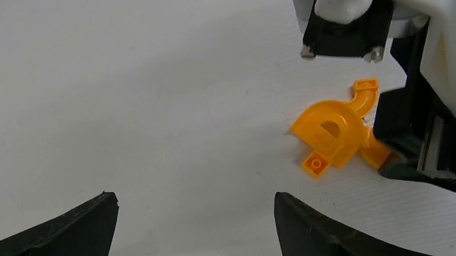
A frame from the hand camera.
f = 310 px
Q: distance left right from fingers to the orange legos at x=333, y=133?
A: 10.1 cm right.
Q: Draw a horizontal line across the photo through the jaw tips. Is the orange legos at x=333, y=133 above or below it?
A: Above.
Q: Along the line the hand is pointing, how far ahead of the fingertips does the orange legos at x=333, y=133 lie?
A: 8.0 cm.
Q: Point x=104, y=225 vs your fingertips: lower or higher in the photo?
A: Lower.
